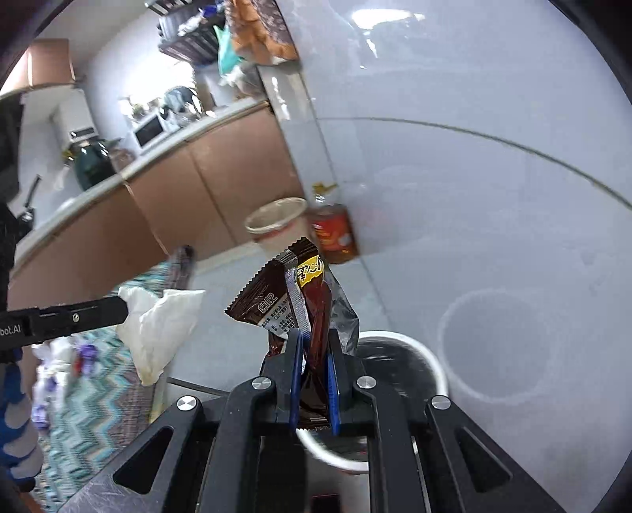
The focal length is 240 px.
<question>Tell me the distance between the white tissue at pixel (158,328) and the trash bin at pixel (414,343).
(1) 2259 mm
(2) 375 mm
(3) 1242 mm
(4) 683 mm</question>
<answer>2</answer>
<question>Along the viewing direction, how far away is the white tissue at pixel (158,328)?
(1) 127 mm
(2) 182 mm
(3) 376 mm
(4) 262 mm</question>
<answer>1</answer>
<question>Is the brown snack wrapper at pixel (276,292) further back in the scene than the trash bin at pixel (414,343)?
(1) No
(2) Yes</question>
<answer>1</answer>
<question>how far between the brown snack wrapper at pixel (276,292) and pixel (175,103)
(1) 1544 mm
(2) 709 mm</question>
<answer>1</answer>
<question>Give me the range from the camera to pixel (273,294).
(1) 69 mm
(2) 142 mm</question>
<answer>2</answer>
<question>Tell me how far into the scene pixel (432,287) sits, measured from the camera.
(1) 458 mm
(2) 302 mm</question>
<answer>2</answer>
